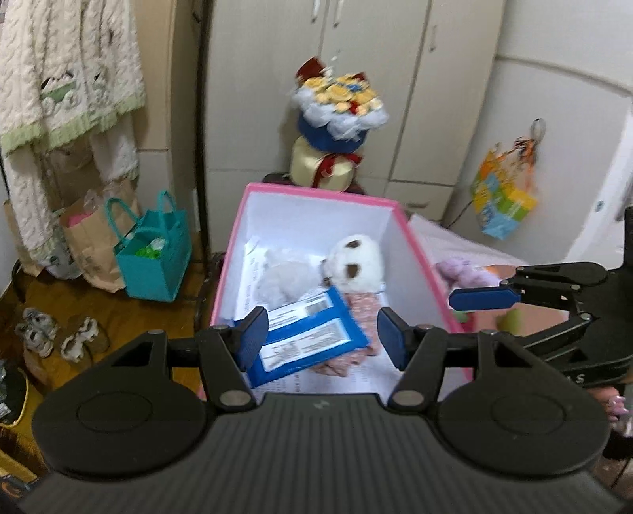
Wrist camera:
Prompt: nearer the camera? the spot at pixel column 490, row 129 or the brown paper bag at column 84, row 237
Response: the brown paper bag at column 84, row 237

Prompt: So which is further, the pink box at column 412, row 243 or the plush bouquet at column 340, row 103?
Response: the plush bouquet

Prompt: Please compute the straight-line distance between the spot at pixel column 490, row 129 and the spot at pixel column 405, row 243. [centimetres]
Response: 100.9 cm

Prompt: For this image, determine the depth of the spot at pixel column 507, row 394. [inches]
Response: 2.1 in

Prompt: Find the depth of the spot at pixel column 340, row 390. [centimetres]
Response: 28.0 cm

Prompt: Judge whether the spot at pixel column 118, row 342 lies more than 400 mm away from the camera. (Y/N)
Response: Y

